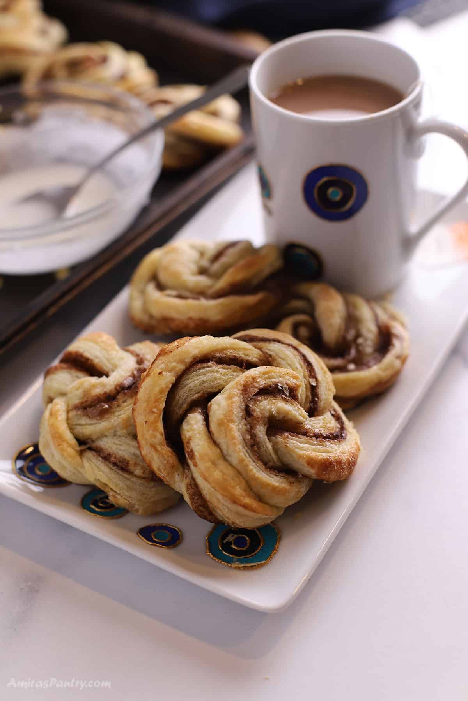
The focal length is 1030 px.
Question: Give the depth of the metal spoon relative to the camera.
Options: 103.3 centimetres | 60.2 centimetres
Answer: 60.2 centimetres

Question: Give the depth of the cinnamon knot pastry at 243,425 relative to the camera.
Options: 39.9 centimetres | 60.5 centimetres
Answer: 39.9 centimetres

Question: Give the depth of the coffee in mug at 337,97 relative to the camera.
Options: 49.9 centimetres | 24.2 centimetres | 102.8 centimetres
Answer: 49.9 centimetres

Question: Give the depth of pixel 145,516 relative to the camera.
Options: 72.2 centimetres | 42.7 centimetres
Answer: 42.7 centimetres

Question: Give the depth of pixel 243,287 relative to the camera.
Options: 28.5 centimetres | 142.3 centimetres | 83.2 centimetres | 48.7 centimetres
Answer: 48.7 centimetres

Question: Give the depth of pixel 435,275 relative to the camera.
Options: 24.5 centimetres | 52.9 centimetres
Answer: 52.9 centimetres

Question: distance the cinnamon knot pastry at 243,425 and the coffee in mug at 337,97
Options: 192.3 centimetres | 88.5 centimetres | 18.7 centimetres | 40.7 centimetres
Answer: 18.7 centimetres

